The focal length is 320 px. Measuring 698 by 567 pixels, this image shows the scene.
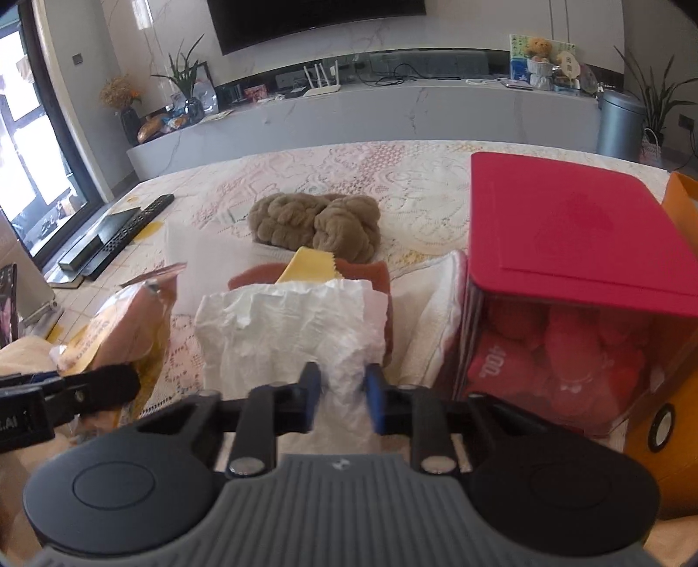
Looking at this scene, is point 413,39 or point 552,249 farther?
point 413,39

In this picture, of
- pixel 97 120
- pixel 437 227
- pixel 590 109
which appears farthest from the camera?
pixel 97 120

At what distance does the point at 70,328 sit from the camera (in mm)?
321

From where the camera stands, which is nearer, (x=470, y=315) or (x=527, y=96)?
(x=470, y=315)

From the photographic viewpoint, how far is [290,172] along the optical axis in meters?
0.47

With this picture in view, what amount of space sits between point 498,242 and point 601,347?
0.223ft

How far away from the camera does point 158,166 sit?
200.8 cm

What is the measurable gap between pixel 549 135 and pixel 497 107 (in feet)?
1.02

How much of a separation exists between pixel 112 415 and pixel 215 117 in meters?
2.04

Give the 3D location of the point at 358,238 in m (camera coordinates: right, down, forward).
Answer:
(0.011, -0.045, 0.264)

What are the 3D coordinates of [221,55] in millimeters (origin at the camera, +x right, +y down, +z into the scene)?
(-781, -1513, 1553)

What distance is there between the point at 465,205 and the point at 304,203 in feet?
0.57

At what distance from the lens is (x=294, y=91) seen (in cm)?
160.6

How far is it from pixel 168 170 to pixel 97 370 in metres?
2.42

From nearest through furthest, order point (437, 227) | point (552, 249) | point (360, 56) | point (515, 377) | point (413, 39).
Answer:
point (552, 249) < point (515, 377) < point (437, 227) < point (413, 39) < point (360, 56)

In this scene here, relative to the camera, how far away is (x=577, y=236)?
0.339ft

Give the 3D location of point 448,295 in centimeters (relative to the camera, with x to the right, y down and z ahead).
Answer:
(5.3, 0.1, 16.3)

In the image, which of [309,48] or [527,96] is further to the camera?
[309,48]

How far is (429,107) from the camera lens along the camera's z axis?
1.38 metres

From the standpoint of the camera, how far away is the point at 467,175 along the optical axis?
0.38 metres

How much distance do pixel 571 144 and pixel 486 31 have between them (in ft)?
2.42

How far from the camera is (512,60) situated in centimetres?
121.8

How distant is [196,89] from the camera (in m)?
1.70
